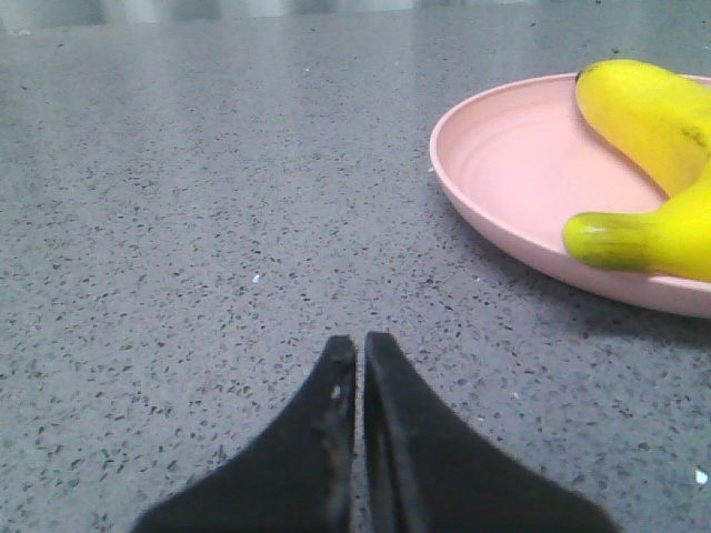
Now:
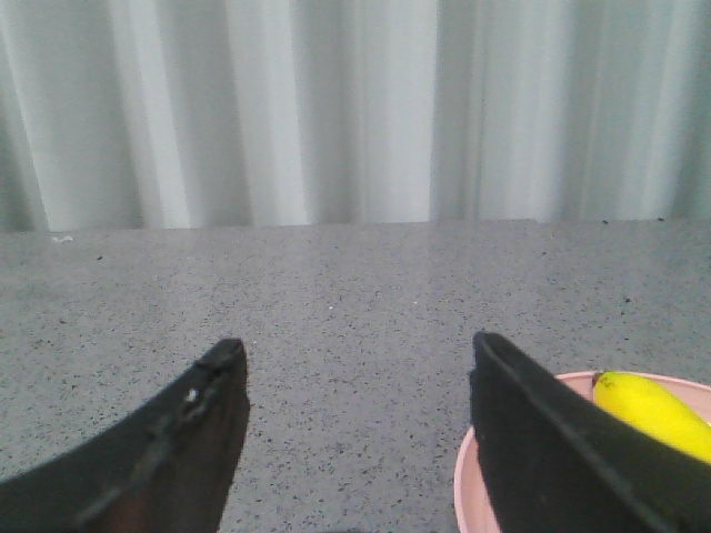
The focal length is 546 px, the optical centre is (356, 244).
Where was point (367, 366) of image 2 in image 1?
[344, 104]
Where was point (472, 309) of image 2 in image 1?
[455, 64]
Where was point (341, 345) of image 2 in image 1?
[318, 92]
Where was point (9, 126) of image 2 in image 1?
out of view
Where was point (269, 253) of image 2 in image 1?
[240, 35]
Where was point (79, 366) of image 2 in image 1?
[44, 112]
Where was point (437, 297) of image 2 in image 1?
[418, 58]
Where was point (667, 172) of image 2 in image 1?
out of view
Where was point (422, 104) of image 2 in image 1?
out of view
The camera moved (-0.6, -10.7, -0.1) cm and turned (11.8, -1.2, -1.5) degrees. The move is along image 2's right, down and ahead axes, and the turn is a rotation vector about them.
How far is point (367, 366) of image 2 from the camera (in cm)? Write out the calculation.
Same point in image 1: (344, 104)
Lens distortion: small
Without the rotation = (344, 104) rotated by (-11.8, 1.2, 1.5) degrees = (358, 219)
Shift in y = 219 - 366 = -147 px
Pixels from centre = 219 - 244 = -25 px
Depth = (focal length * move down - pixels from centre * move ahead) / shift = (546 * (-10.7) - (-25) * (-0.1)) / (-147) = (-5842.2 - 2.5) / (-147) = -5844.7 / (-147) = 39.8 cm
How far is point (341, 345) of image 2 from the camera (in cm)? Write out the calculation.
Same point in image 1: (318, 92)
Lens distortion: small
Without the rotation = (318, 92) rotated by (-11.8, 1.2, 1.5) degrees = (333, 207)
Shift in y = 207 - 345 = -138 px
Pixels from centre = 207 - 244 = -37 px
Depth = (focal length * move down - pixels from centre * move ahead) / shift = (546 * (-10.7) - (-37) * (-0.1)) / (-138) = (-5842.2 - 3.7) / (-138) = -5845.9 / (-138) = 42.4 cm
